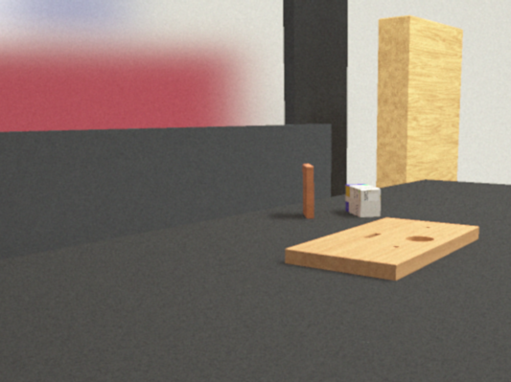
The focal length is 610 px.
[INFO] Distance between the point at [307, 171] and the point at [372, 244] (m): 0.23
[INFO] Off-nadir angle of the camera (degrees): 83
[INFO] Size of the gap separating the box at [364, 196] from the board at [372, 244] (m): 0.08
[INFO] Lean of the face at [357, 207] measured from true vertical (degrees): 0
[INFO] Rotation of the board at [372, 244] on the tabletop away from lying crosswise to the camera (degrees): 51
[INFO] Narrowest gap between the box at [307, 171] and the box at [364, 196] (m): 0.05
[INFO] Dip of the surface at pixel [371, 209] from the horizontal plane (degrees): 90
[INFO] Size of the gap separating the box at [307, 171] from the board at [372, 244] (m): 0.11
